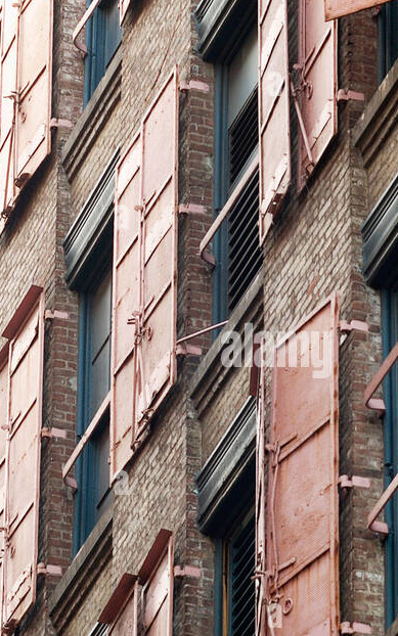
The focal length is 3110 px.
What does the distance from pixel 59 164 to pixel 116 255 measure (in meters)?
3.00

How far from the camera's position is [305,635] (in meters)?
19.0

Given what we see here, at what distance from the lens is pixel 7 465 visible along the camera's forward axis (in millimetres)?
26400

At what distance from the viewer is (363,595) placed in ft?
61.7

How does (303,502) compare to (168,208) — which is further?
(168,208)

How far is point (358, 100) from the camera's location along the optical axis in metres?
20.3

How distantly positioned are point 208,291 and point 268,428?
301cm

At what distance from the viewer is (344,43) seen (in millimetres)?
20552

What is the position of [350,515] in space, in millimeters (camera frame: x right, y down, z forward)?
(935, 1223, 19145)

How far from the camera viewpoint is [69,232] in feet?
87.9

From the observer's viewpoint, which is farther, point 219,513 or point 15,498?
point 15,498

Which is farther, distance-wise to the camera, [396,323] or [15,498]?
[15,498]

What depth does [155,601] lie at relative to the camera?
72.1ft

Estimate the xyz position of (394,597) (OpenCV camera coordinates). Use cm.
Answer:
(118, 169, 1870)

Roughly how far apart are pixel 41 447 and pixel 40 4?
15.7 ft

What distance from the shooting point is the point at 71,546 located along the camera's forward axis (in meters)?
25.2

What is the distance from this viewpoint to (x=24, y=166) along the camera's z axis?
91.3ft

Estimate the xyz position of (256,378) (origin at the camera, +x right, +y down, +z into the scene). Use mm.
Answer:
(386, 411, 20946)

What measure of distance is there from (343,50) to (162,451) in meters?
3.87

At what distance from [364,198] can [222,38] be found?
4.16 m

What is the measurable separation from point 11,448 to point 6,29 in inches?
188
